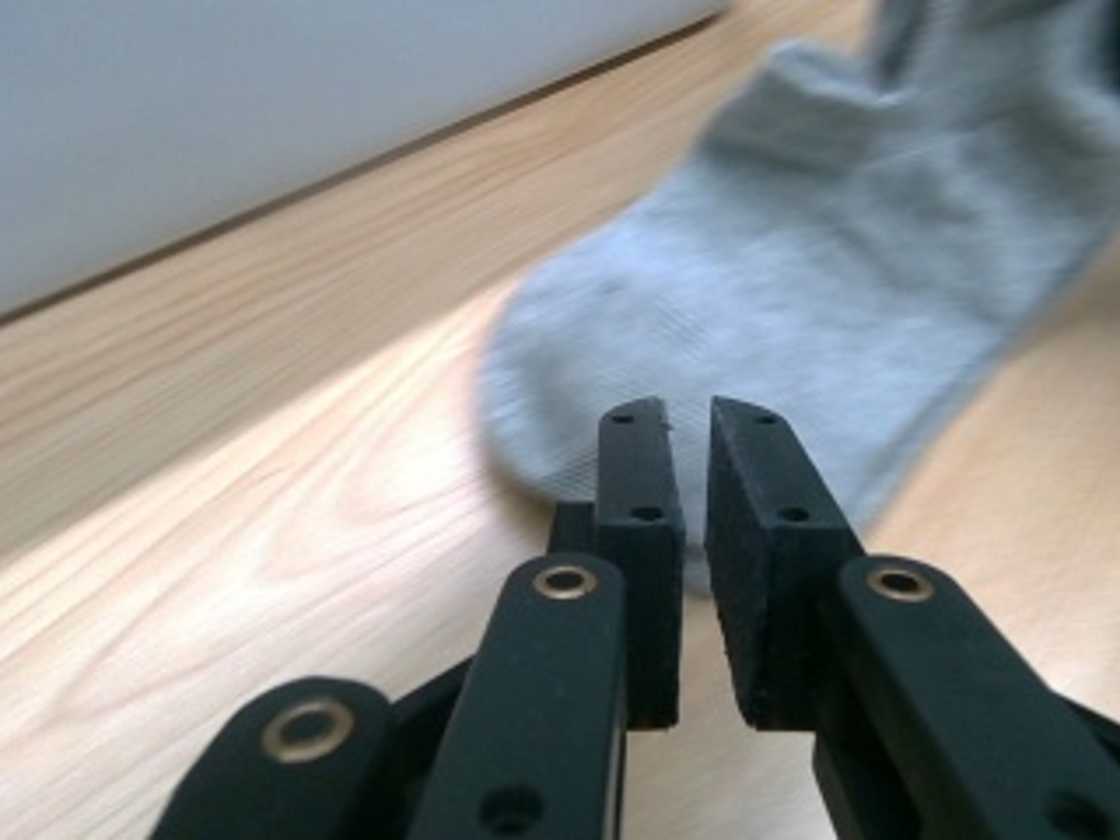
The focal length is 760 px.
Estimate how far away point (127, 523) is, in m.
0.118
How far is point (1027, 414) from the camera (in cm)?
15.8
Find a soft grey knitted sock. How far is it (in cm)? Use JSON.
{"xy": [904, 187], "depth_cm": 16.1}
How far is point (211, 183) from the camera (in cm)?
14.3
